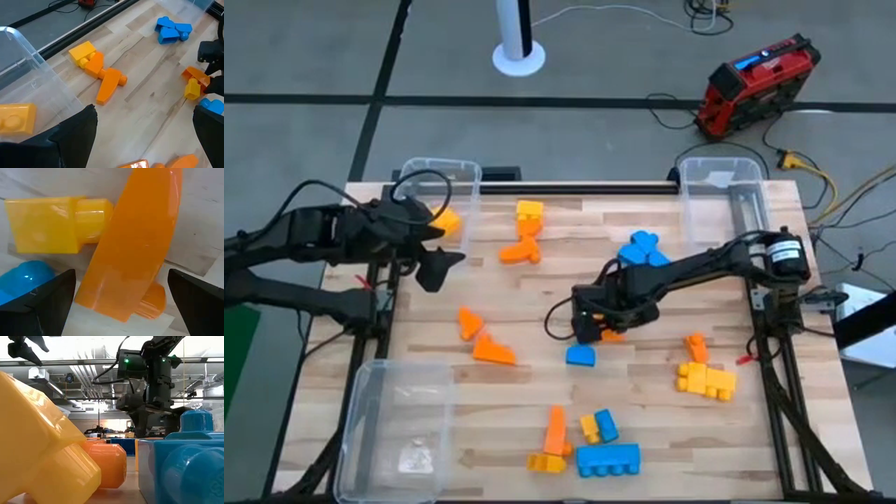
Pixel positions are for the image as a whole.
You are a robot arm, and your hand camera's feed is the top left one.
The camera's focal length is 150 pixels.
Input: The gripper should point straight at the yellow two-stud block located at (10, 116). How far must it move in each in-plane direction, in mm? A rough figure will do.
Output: left 248 millimeters, then down 100 millimeters
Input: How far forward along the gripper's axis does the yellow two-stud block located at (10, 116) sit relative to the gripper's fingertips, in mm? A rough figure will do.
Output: 154 millimeters
